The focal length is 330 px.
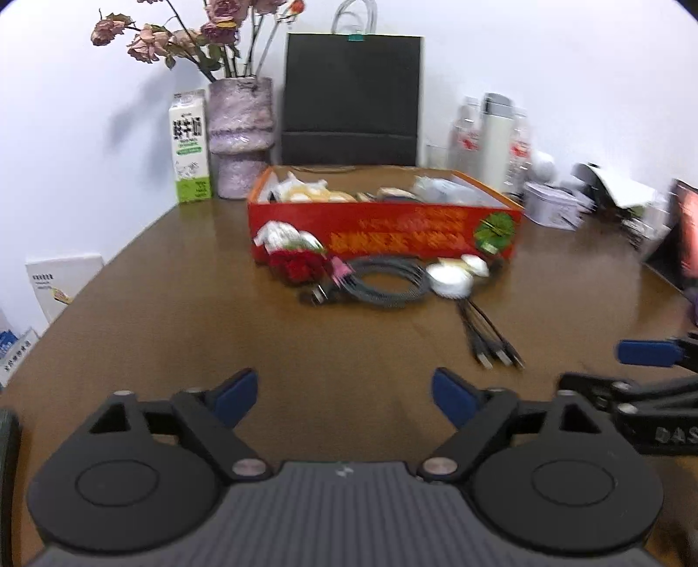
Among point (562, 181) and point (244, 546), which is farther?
point (562, 181)

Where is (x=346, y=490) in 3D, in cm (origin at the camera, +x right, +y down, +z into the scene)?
(0.0, 3.7, 5.2)

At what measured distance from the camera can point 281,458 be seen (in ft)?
0.522

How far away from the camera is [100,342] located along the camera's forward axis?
0.743 ft

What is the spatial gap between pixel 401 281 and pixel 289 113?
39.3 centimetres

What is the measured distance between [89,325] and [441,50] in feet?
2.510

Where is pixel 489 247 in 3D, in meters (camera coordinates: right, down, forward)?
(0.169, -0.053, 0.364)

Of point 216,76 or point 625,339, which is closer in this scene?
point 625,339

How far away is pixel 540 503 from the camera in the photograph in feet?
0.138

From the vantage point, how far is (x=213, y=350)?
9.11 inches

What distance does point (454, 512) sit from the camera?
0.045 m

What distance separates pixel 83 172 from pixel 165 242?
529 mm

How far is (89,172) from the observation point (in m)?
0.602

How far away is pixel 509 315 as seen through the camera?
0.907 ft

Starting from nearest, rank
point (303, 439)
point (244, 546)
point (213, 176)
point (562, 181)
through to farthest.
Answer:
point (244, 546)
point (303, 439)
point (213, 176)
point (562, 181)

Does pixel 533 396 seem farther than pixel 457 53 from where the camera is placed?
No

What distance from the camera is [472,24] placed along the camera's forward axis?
0.492 meters

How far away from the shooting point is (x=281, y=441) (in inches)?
6.62

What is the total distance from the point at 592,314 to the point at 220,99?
64.2cm

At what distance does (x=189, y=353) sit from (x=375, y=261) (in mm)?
204

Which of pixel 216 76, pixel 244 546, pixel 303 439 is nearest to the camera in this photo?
pixel 244 546

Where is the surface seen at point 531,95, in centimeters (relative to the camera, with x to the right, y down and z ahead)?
(43.2, -46.3, 57.6)

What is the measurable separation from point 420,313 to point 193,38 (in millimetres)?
586
